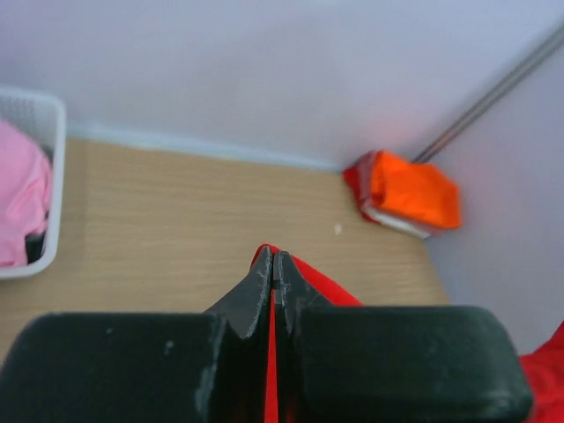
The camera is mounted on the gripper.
distance from camera to the spot at pixel x=26, y=106? Use a full sentence.
The spot at pixel x=26, y=106 appears at a camera distance of 59.5 centimeters.
The spot at pixel x=547, y=273 and the spot at pixel x=169, y=40: which is further from the camera? Use a full sentence.
Of the spot at pixel x=547, y=273 and the spot at pixel x=169, y=40, the more remote from the camera is the spot at pixel x=547, y=273.
The spot at pixel x=547, y=273 from the spot at pixel x=415, y=129, distance? Use a full sentence.
The estimated distance from the spot at pixel x=415, y=129 to the spot at pixel x=547, y=273 is 47.4 centimeters.
what is distance of the spot at pixel x=429, y=199 to the camera
Use a full sentence.
Along the camera's viewing axis, the spot at pixel x=429, y=199 is 92.9 centimeters out.
